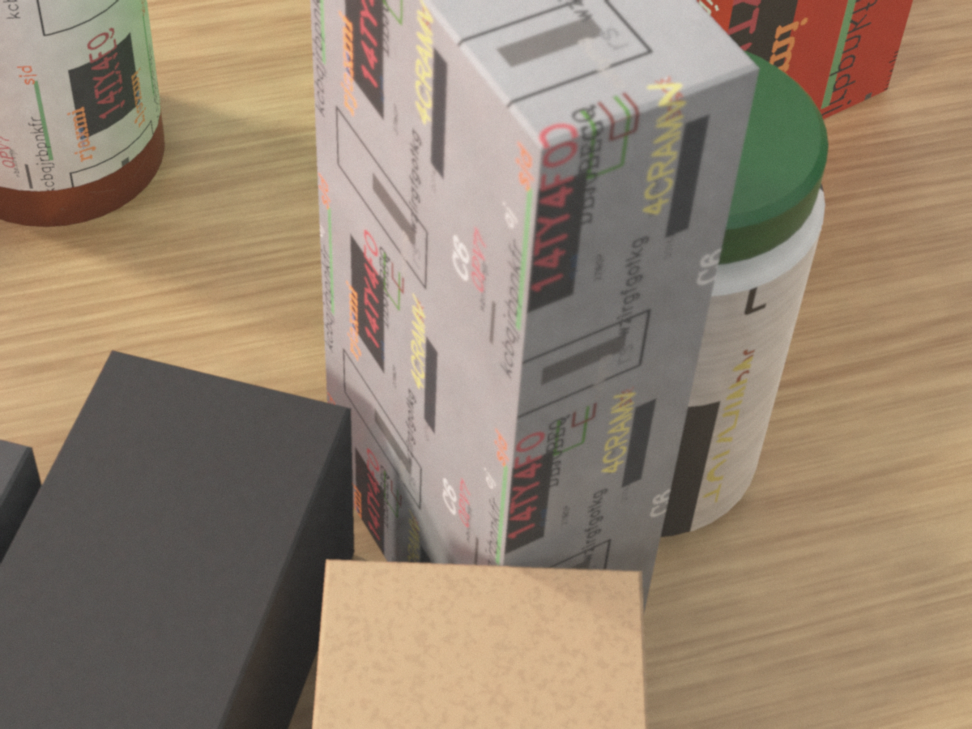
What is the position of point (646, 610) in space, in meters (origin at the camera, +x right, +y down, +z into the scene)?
(0.040, 0.061, 0.457)

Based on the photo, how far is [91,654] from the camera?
1.226 feet

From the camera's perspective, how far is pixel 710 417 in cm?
42.7

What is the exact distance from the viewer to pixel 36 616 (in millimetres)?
379

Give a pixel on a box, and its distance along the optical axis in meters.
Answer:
[521,264], 0.311 meters

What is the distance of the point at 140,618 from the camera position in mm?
379

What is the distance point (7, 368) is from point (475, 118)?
23.3 centimetres

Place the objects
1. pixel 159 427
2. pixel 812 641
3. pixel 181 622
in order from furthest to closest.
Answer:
pixel 812 641, pixel 159 427, pixel 181 622

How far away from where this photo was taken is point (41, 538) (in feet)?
1.281

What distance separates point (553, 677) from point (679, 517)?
0.104 meters

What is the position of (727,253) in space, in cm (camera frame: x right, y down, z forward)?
(5.1, -2.3, 38.5)

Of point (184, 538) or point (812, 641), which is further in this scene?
point (812, 641)

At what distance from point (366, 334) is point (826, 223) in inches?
7.45

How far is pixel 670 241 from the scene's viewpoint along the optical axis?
0.324 m

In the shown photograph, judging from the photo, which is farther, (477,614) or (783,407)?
(783,407)

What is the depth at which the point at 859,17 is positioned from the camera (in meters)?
0.540

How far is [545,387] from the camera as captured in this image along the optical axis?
338 mm

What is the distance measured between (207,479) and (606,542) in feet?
0.288
